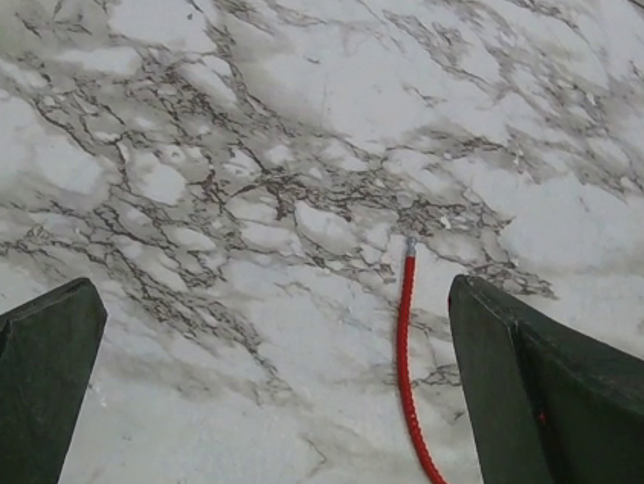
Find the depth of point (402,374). about 31.7 cm
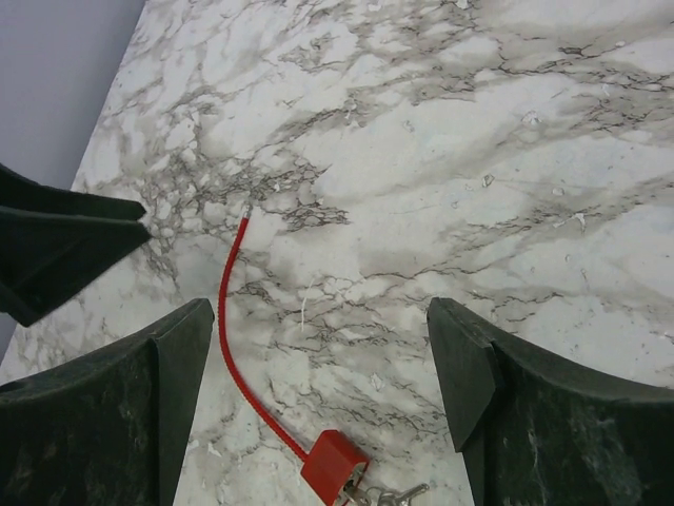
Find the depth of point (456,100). about 28.8 cm
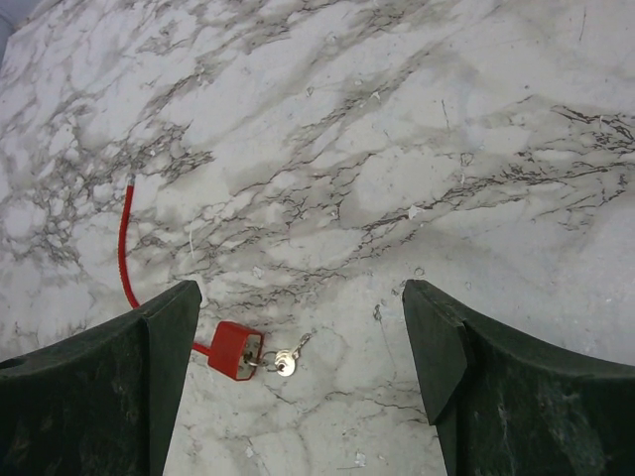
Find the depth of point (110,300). about 37.5 cm
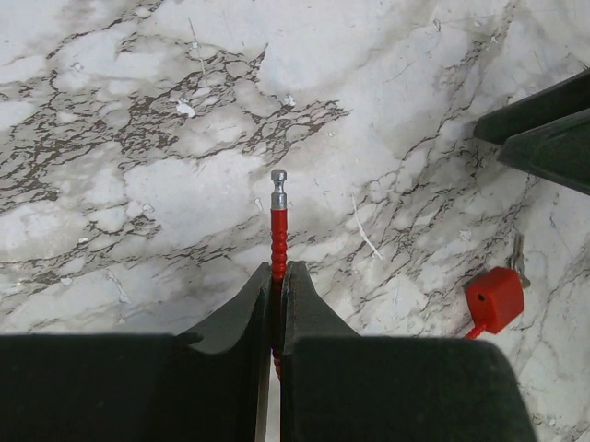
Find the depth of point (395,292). about 21.6 cm
